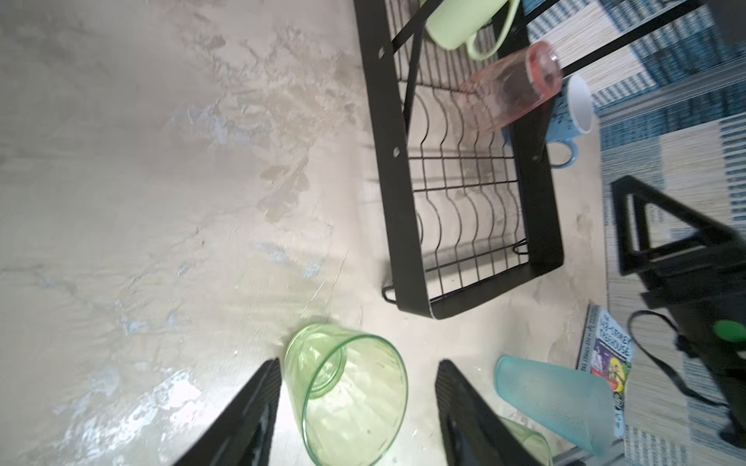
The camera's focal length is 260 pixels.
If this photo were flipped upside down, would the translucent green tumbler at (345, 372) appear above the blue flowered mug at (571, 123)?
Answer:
yes
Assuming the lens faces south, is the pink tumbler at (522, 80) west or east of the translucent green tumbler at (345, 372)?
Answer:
west
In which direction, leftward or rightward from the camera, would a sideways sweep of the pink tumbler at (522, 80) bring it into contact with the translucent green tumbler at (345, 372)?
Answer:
leftward
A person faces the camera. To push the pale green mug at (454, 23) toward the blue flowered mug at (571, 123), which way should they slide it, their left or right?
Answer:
left
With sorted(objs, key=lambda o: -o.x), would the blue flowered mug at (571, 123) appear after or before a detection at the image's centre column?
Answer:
before
